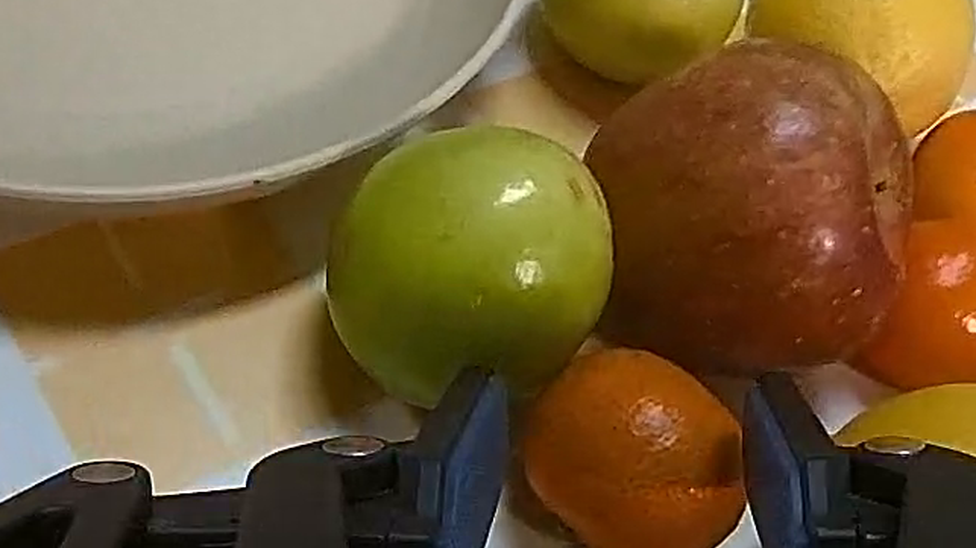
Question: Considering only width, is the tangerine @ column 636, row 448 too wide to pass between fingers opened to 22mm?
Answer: Yes

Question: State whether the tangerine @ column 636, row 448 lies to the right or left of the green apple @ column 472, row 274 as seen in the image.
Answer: Right

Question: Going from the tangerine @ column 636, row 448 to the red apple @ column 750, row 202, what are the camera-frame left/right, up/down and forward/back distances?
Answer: 19mm to the right, 36mm up, 19mm forward

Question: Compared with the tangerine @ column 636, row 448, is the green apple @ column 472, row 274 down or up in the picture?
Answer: Up

